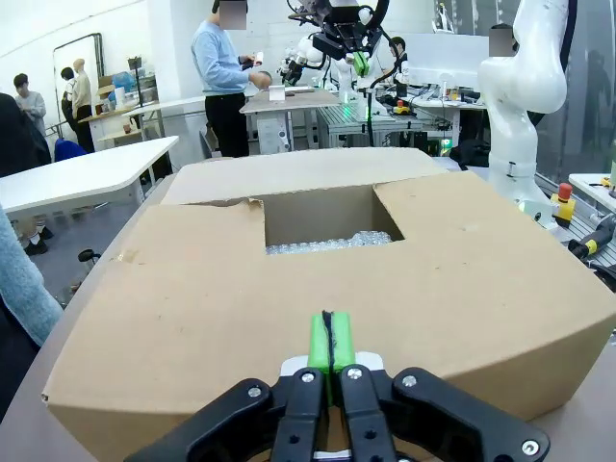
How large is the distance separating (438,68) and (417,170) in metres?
2.028

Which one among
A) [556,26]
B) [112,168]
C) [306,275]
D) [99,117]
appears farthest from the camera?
[99,117]

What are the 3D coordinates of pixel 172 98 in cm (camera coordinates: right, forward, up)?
(-149.2, 350.1, 152.9)

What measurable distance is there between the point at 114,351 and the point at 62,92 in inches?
224.37

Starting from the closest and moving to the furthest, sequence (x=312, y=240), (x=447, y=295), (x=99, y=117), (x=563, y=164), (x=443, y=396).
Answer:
(x=443, y=396)
(x=447, y=295)
(x=312, y=240)
(x=563, y=164)
(x=99, y=117)

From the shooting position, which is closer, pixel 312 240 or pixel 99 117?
pixel 312 240

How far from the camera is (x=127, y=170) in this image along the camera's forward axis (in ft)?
3.064

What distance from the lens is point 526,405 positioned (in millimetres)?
178

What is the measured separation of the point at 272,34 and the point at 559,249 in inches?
178.37

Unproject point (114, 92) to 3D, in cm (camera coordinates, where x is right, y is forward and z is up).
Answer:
(-262.5, 398.4, 194.7)

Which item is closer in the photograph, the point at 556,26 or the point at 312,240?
the point at 312,240

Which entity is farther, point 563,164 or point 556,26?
point 563,164

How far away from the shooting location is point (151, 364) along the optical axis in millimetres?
157

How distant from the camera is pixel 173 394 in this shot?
0.461 feet

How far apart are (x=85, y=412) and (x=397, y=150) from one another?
17.95 inches

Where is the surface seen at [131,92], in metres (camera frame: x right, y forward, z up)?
(-2.311, 3.944, 1.884)

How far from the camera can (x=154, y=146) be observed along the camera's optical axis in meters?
1.196

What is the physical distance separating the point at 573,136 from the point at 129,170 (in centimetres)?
361.9

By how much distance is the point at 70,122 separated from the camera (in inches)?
149.70

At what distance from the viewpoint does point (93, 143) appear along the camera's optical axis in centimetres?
379.9

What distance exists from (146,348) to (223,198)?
8.12 inches

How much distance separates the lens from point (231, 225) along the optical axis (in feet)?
0.970

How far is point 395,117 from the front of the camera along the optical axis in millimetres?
2125
